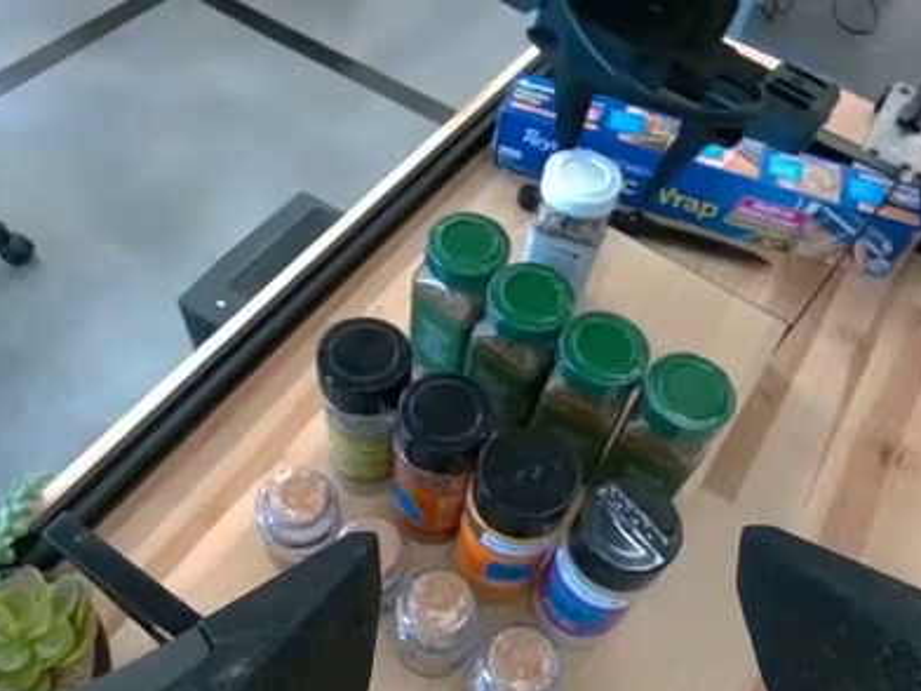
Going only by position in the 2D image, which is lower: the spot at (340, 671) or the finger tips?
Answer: the spot at (340, 671)
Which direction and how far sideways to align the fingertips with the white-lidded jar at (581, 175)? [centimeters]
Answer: right by 4.4 centimeters
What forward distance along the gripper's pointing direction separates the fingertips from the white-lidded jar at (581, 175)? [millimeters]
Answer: 357 millimeters
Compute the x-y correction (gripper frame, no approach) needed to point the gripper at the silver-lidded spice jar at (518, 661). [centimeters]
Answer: right by 0.4 centimeters, down by 15.5 centimeters
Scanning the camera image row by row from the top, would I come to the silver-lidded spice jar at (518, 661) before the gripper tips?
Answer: no
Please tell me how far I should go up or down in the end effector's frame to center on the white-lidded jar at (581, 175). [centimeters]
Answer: up by 4.4 centimeters
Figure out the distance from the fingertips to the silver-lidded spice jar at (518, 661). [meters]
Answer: 0.240 meters
